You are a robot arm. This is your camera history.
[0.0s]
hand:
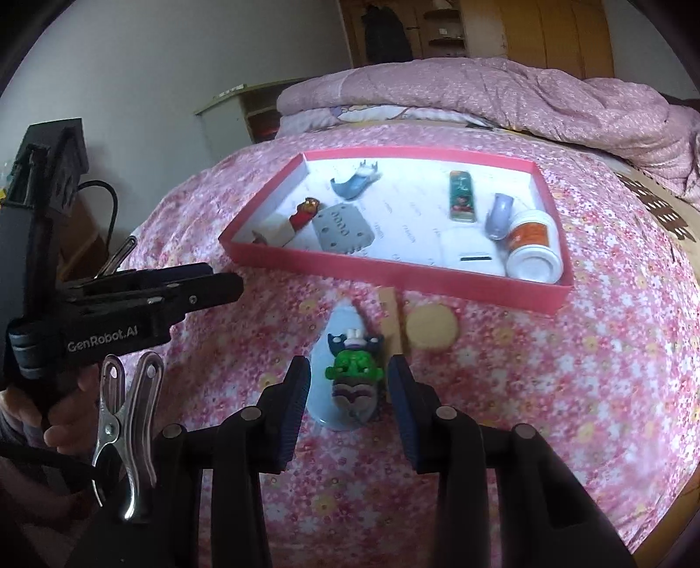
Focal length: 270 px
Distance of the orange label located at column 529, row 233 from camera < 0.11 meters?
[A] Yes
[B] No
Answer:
[B] No
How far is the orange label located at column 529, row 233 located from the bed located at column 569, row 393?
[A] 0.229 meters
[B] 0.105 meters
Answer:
[B] 0.105 meters
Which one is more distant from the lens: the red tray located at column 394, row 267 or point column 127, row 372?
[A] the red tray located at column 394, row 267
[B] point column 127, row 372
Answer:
[B] point column 127, row 372
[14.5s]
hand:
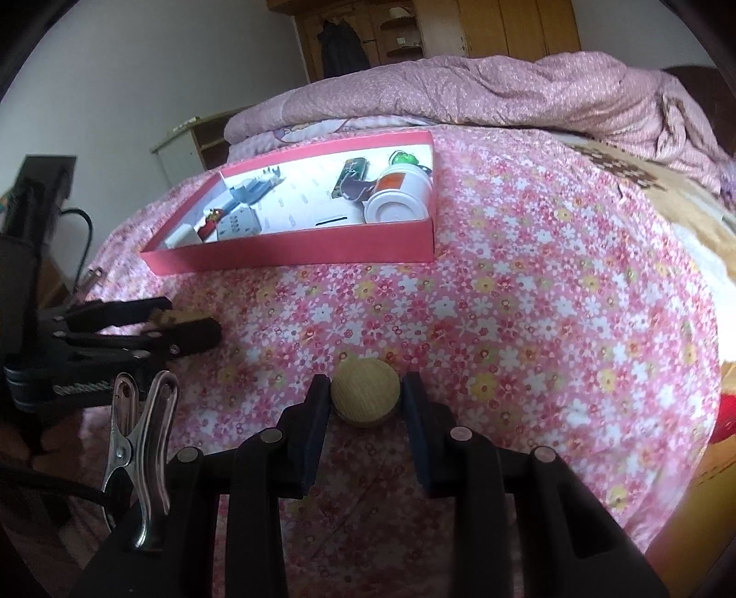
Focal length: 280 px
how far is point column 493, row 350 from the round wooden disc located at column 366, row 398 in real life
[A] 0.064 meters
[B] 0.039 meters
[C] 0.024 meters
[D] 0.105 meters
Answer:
[A] 0.064 meters
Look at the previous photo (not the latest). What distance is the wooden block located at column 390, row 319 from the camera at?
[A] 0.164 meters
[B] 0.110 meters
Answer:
[A] 0.164 meters
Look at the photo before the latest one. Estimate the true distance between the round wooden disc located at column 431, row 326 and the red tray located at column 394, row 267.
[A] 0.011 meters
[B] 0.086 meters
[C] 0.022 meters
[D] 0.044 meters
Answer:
[D] 0.044 meters
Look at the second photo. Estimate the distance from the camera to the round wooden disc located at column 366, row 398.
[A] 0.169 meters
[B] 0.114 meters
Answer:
[B] 0.114 meters
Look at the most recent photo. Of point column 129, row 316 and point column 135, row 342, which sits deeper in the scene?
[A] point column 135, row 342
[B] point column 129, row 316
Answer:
[B] point column 129, row 316
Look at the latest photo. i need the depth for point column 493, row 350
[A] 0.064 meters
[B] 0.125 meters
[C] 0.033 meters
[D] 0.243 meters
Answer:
[B] 0.125 meters
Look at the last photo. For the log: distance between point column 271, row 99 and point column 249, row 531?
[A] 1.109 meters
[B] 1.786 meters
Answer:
[A] 1.109 meters
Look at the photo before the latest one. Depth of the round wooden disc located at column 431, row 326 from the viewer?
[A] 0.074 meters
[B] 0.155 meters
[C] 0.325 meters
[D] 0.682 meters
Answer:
[B] 0.155 meters
